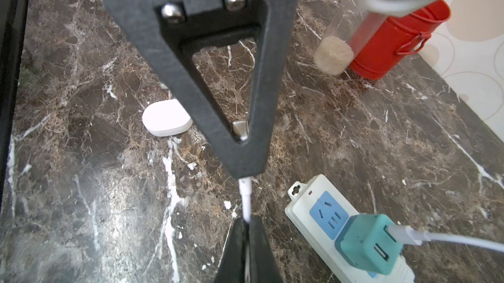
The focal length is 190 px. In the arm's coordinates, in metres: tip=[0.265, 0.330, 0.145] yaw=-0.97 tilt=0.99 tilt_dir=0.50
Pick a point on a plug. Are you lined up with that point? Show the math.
Plug: pixel (370, 250)
Spot straight below the gripper: (249, 227)
Offset right in the image: about 0.110 m
Offset up in the image: about -0.013 m
Image right, in the arm's axes = (cos(yaw), sin(yaw)) = (cos(-0.97), sin(-0.97)) = (0.565, -0.825)
Image up, in the arm's axes = (-sin(yaw), cos(yaw)) = (0.825, 0.565)
Move = offset right * image right + offset up * image up = 0.110 * (0.565, -0.825) + (-0.013) * (0.825, 0.565) = (0.051, -0.098) m
New position = tip + move = (0.265, 0.330) + (0.051, -0.098) = (0.316, 0.232) m
Length of the move = sqrt(0.051^2 + (-0.098)^2) = 0.110 m
Lined up (within 0.02 m)? 0.110 >= 0.02, so no
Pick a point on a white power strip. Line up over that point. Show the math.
White power strip: pixel (312, 232)
Spot straight below the gripper: (249, 227)
Offset right in the image: about 0.083 m
Offset up in the image: about 0.000 m
Image right, in the arm's axes = (cos(yaw), sin(yaw)) = (cos(-0.97), sin(-0.97)) = (0.565, -0.825)
Image up, in the arm's axes = (-sin(yaw), cos(yaw)) = (0.825, 0.565)
Move = offset right * image right + offset up * image up = 0.083 * (0.565, -0.825) + 0.000 * (0.825, 0.565) = (0.047, -0.068) m
New position = tip + move = (0.265, 0.330) + (0.047, -0.068) = (0.312, 0.262) m
Length of the move = sqrt(0.047^2 + (-0.068)^2) = 0.083 m
Lined up already (within 0.02 m)? 0.083 >= 0.02, so no
